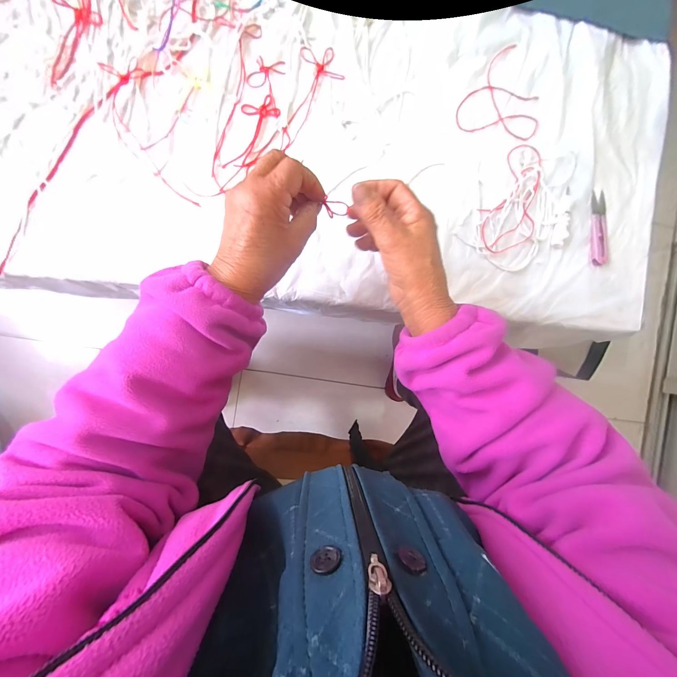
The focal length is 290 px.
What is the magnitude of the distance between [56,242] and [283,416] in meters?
0.568

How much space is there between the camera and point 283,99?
36.5 cm

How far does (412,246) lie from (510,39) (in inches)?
15.33

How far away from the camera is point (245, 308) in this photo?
0.240m

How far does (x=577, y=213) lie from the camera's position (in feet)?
1.309

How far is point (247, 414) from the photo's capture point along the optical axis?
2.525 feet

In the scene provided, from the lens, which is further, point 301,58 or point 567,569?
point 301,58

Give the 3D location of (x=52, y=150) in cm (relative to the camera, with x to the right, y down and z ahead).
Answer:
(-33.5, -22.1, 34.5)

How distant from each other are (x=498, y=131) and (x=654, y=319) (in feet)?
3.242

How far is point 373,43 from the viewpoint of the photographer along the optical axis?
375 millimetres

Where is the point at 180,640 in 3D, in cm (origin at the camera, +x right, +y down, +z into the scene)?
(-5.9, 11.4, 11.0)

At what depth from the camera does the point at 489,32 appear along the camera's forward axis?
0.384m

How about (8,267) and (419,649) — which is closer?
(419,649)

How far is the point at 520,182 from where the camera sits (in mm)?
388

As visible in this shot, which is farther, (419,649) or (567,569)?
(567,569)

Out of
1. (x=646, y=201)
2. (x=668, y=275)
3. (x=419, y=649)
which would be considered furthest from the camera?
(x=668, y=275)

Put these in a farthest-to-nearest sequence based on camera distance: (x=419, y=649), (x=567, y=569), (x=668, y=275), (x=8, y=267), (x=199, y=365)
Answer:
(x=668, y=275)
(x=8, y=267)
(x=199, y=365)
(x=567, y=569)
(x=419, y=649)

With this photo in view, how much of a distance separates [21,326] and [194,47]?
0.850m

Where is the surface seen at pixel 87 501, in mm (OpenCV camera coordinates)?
(-157, 102, 184)

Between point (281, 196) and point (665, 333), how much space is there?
1.252m

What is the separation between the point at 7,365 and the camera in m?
0.769

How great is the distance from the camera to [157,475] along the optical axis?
238 millimetres

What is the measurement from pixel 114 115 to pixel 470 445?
0.532m
